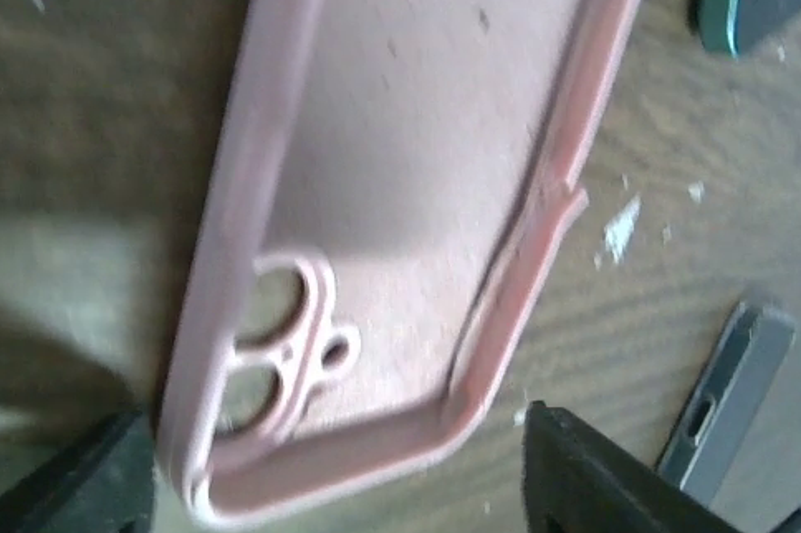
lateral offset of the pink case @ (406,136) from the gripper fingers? Right: 12 millimeters.
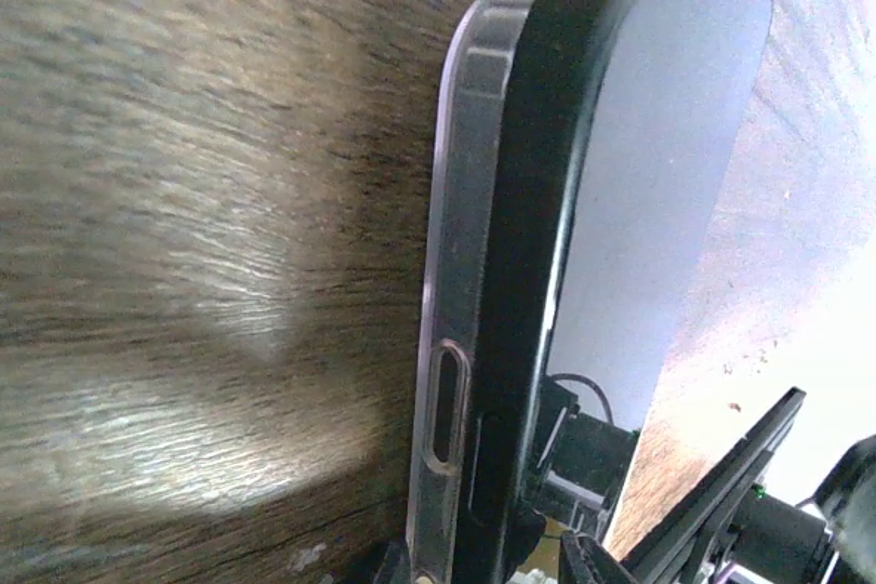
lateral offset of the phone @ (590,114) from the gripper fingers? Right: 11 millimeters.
